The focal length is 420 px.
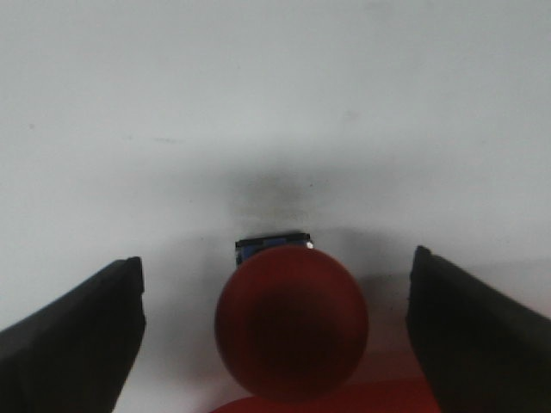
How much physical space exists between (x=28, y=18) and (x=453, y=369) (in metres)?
0.208

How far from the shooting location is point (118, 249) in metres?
0.181

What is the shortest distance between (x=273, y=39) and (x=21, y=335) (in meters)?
0.157

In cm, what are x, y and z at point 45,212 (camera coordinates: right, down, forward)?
(-9.7, 1.1, 18.0)

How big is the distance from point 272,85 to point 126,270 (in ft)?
0.368

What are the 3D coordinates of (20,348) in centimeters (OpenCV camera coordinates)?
(-4.1, 2.6, 6.9)

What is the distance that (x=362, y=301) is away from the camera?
0.372 ft

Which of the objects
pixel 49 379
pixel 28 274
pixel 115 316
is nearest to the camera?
pixel 49 379

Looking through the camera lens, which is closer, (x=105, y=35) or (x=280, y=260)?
(x=280, y=260)

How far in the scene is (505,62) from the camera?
0.658 feet

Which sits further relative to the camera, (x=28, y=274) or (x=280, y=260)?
(x=28, y=274)

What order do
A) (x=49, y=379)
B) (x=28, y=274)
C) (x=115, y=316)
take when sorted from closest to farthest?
(x=49, y=379) < (x=115, y=316) < (x=28, y=274)

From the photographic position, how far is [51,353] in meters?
0.075

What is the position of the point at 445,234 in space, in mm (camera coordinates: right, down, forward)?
(77, 21, 192)

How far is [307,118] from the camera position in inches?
7.52

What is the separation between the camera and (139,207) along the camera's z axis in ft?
0.599

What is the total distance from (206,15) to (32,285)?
13.8cm

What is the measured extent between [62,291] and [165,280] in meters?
0.042

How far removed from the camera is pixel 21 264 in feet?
0.581

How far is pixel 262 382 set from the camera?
105 millimetres

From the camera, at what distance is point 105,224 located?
0.181 meters

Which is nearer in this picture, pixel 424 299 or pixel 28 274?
pixel 424 299

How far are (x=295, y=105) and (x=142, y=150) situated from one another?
0.232 ft
